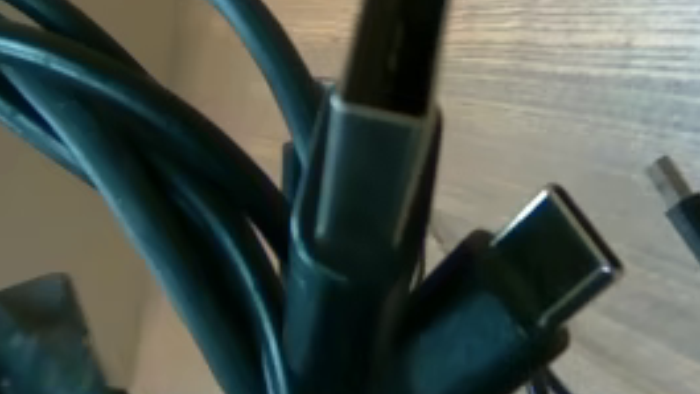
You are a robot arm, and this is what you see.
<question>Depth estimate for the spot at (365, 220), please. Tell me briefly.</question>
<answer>The estimated depth of the spot at (365, 220) from the camera is 79 mm.</answer>
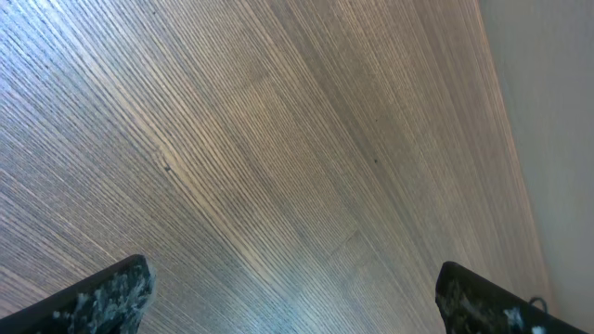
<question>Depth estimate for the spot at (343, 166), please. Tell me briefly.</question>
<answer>The estimated depth of the spot at (343, 166) from the camera is 271 mm.</answer>
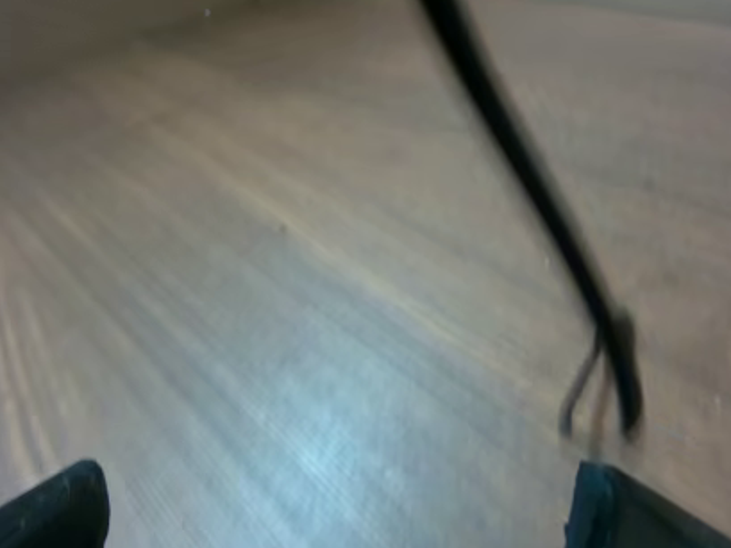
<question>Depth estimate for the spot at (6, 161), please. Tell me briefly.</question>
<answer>The estimated depth of the spot at (6, 161) from the camera is 430 mm.</answer>
